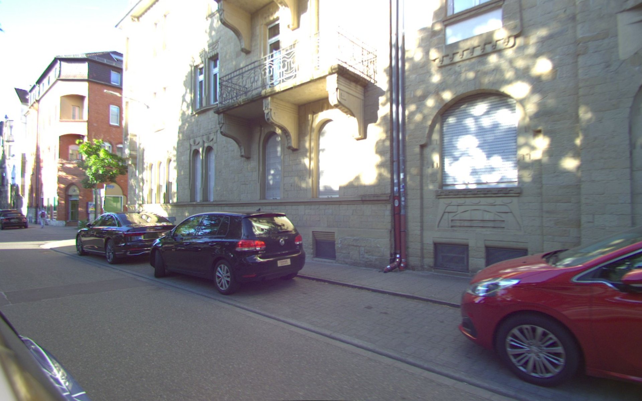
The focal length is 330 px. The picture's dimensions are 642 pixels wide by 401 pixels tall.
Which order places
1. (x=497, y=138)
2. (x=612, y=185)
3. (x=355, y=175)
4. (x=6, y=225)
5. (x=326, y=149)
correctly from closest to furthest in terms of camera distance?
(x=612, y=185) → (x=497, y=138) → (x=355, y=175) → (x=326, y=149) → (x=6, y=225)

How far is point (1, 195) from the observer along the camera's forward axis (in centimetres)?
5676

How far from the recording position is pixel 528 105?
6224mm

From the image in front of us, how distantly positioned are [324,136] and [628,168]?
20.7 ft

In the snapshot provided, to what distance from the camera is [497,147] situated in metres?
6.69

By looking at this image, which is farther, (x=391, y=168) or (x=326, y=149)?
(x=326, y=149)

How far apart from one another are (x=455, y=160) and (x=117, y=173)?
88.6 ft

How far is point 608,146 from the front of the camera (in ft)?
17.0

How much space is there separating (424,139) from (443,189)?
1.16 meters

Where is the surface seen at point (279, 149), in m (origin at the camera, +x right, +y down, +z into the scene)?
(-1.15, -1.54, 10.50)

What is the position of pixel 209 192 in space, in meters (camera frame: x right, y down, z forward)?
(-4.17, -0.27, 13.12)

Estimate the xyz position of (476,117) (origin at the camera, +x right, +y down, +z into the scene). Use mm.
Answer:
(3359, -1666, 6968)

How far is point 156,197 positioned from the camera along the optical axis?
16.7 m

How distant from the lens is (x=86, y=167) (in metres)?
26.3

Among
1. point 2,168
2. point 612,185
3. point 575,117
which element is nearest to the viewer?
point 612,185

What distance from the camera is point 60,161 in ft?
99.2

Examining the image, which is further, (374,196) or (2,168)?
(2,168)

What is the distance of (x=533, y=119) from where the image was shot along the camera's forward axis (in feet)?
20.1

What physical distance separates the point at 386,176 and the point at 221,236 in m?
3.94

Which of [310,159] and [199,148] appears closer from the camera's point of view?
[310,159]

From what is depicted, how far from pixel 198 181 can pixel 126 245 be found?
5165mm

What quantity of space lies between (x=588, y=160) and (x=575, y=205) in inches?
30.6

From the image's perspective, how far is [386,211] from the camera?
7679 mm
